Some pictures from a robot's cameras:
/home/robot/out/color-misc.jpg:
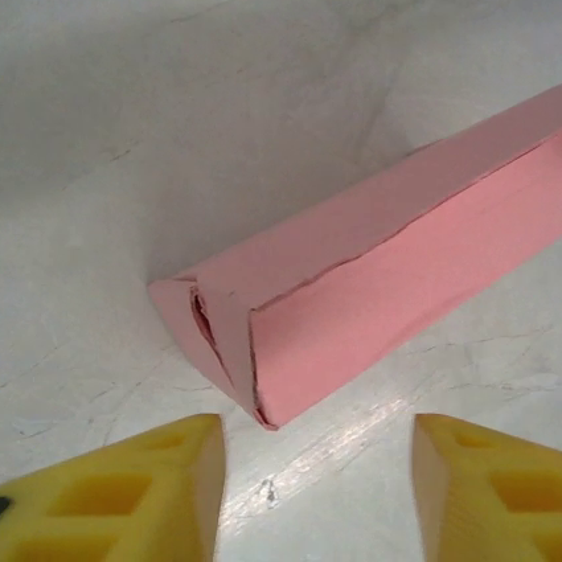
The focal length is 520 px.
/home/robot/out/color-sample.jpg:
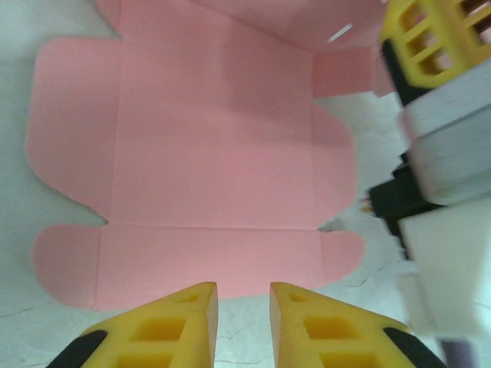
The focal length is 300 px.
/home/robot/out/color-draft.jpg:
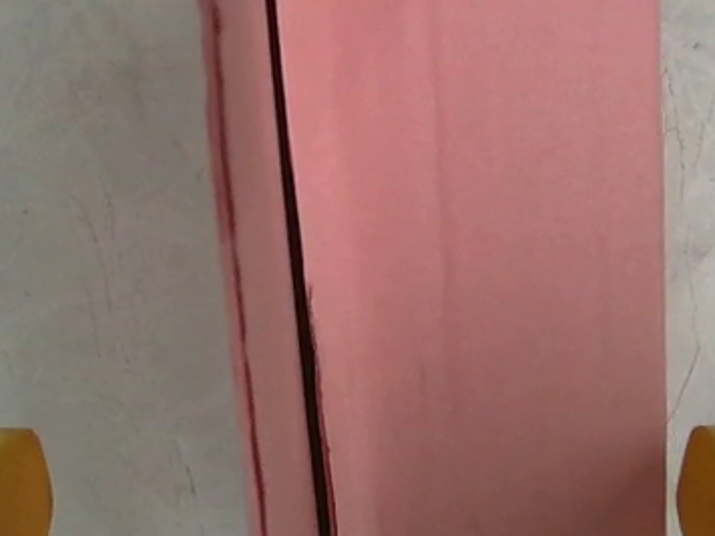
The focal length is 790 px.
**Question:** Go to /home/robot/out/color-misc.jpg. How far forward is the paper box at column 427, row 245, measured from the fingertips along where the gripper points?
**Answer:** The approach depth from the fingertips to the paper box at column 427, row 245 is about 2.8 in.

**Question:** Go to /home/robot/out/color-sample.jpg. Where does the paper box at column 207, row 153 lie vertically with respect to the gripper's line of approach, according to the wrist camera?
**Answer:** The vertical component of the paper box at column 207, row 153's offset from the gripper axis, in the wrist image, is 0.4 in up.

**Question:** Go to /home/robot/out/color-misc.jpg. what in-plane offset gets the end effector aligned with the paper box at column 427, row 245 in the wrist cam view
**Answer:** The sideways and vertical offset from the gripper's axis to the paper box at column 427, row 245 is 1.3 in right and 0.2 in up.

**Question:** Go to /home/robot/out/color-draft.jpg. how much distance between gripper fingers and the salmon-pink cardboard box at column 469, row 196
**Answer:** The salmon-pink cardboard box at column 469, row 196 lies roughly 1.4 in from the fingertips.

